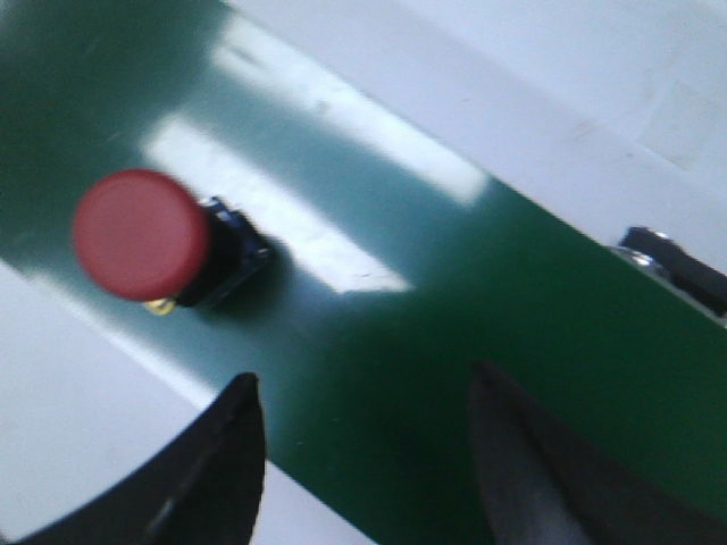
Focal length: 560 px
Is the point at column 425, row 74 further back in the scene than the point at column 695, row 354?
yes
